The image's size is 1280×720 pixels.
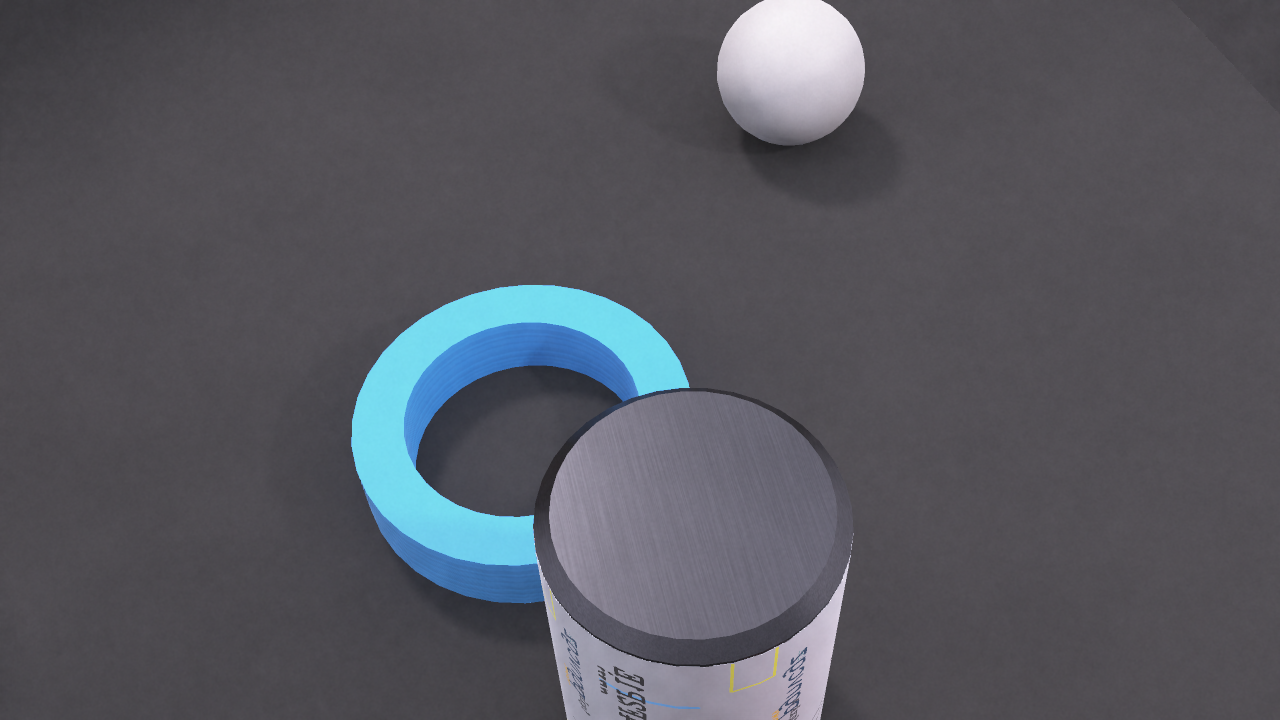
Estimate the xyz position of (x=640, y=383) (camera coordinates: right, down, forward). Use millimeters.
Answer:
(0, 8, 439)

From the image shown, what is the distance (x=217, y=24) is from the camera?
23.45 inches

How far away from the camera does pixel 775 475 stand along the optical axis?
314mm

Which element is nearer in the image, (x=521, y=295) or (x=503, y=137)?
(x=521, y=295)

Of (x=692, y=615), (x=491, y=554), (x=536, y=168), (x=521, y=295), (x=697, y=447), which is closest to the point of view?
(x=692, y=615)

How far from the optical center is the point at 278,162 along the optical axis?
0.541 metres

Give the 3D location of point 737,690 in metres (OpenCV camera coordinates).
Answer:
(0.022, 0.074, 0.304)

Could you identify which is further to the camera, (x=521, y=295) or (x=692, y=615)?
(x=521, y=295)

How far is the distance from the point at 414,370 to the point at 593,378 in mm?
63

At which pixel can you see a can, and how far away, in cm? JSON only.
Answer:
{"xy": [693, 561], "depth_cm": 30.1}

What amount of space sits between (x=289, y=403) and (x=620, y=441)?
0.188 metres

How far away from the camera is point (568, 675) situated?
13.20 inches

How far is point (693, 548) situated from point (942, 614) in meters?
0.139

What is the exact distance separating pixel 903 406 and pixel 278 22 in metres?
0.328

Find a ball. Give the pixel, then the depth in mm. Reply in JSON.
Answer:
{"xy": [790, 70], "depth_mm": 495}

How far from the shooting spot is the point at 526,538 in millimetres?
405

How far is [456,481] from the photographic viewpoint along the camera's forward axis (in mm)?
447

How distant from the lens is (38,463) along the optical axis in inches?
17.97

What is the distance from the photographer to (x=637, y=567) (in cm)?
30.1
